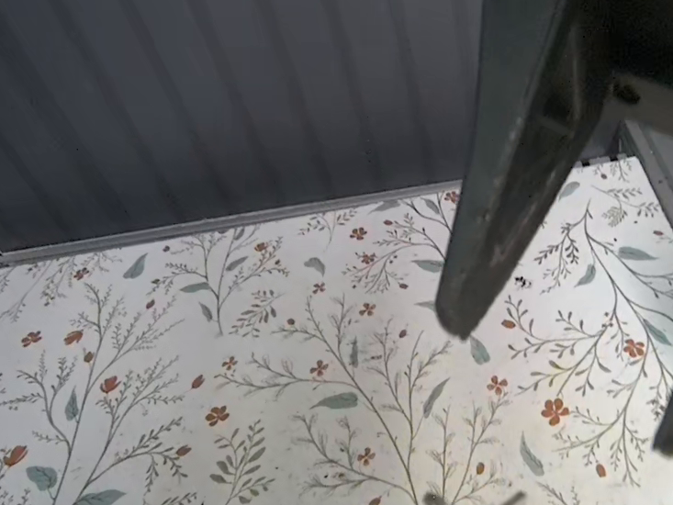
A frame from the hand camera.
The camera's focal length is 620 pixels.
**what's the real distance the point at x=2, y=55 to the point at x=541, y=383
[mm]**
549 millimetres.

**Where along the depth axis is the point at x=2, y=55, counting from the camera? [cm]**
64.5 centimetres.

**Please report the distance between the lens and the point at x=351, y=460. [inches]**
16.9 inches.

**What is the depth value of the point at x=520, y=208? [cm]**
12.8 centimetres.

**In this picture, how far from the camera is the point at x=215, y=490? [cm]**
44.6 centimetres.

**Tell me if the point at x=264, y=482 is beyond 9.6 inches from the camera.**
Yes.

